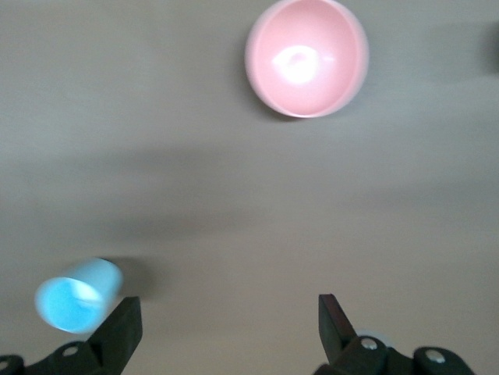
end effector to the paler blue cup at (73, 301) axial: 24 centimetres.
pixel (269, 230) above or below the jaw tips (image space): Above.
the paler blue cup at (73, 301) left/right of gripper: Left.
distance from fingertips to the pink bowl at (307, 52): 34 centimetres.
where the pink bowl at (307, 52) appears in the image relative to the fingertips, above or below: Above.
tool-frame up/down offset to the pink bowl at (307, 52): Up 21 centimetres.
